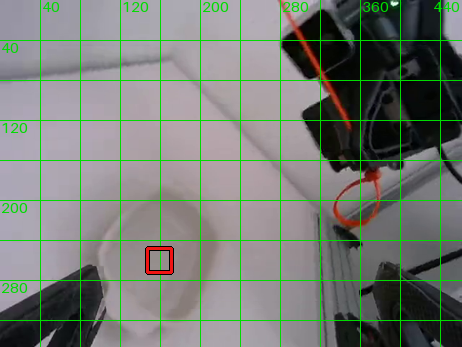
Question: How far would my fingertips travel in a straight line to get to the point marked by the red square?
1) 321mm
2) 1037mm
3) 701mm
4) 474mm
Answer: 1) 321mm

